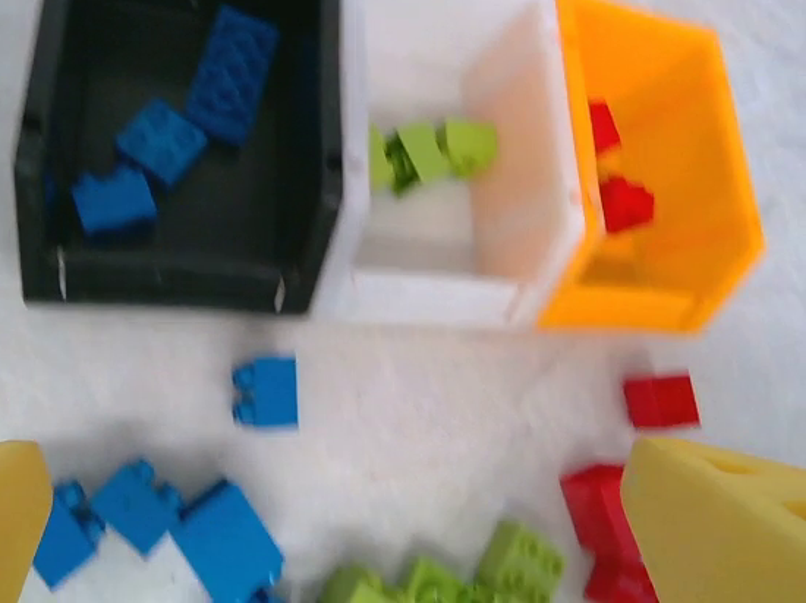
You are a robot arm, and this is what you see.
depth at the blue block located at <226, 91>: 28.8 centimetres.
depth at the blue brick located at <141, 511>: 22.3 centimetres.
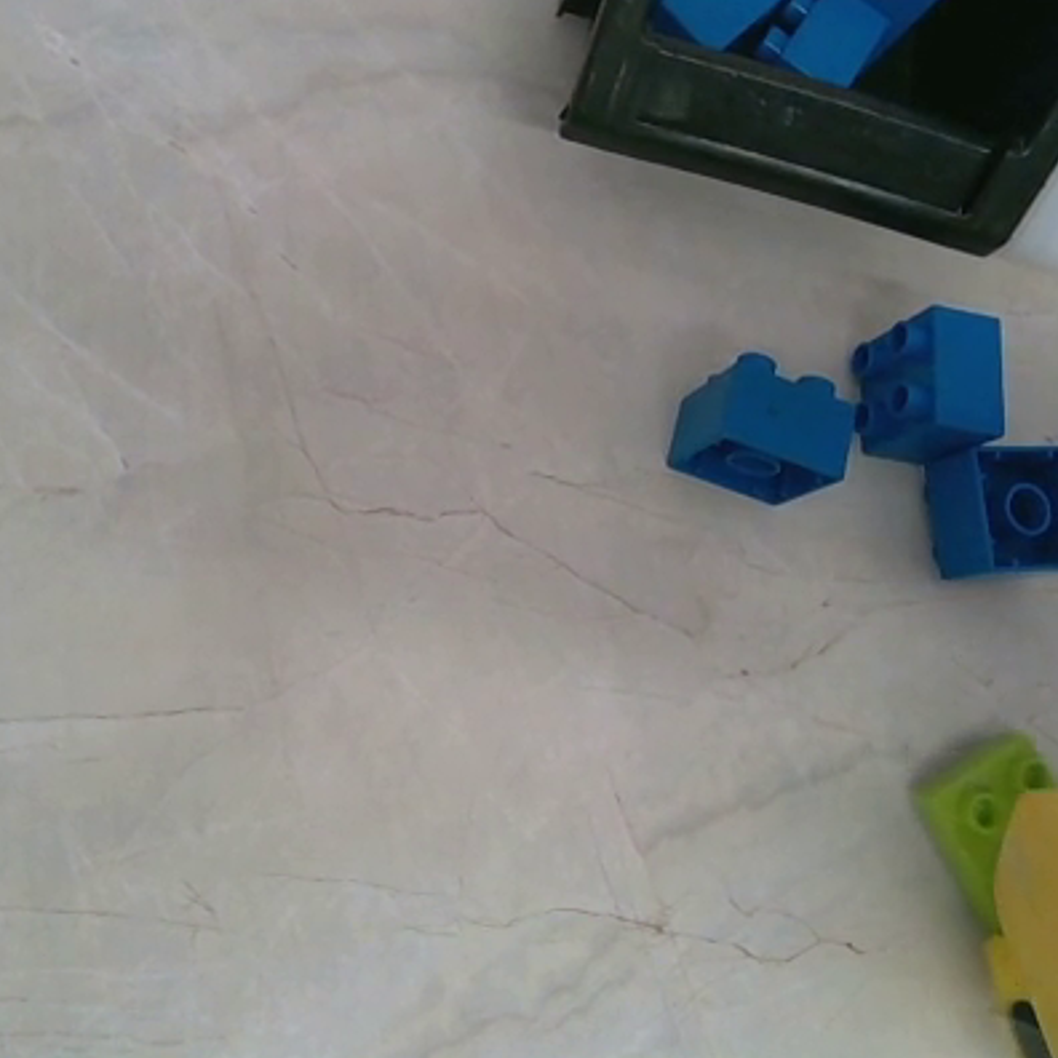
depth at the blue lego located at <928, 372>: 25.5 centimetres.
depth at the studs-up blue brick located at <762, 436>: 23.7 centimetres.
